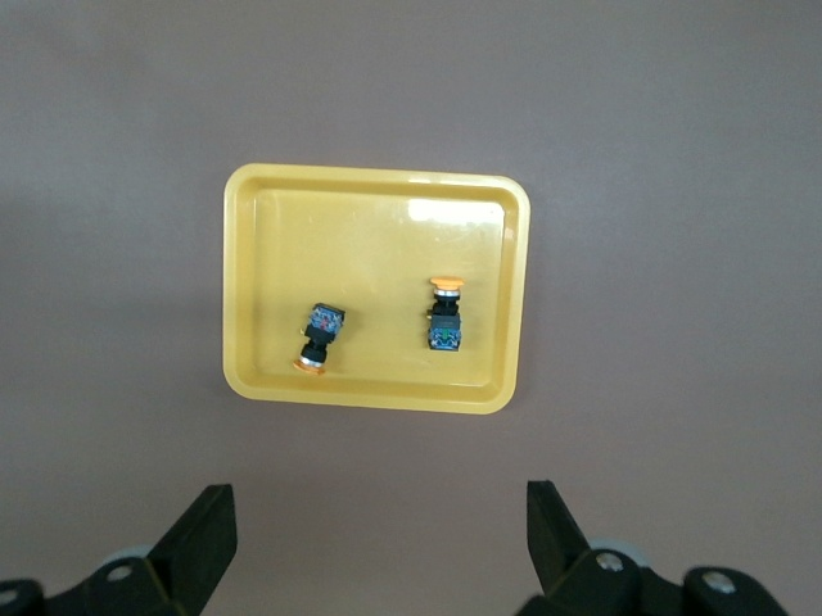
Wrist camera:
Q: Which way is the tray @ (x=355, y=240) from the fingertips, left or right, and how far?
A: 5.2 cm to the left
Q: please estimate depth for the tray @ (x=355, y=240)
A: Approx. 56.7 cm
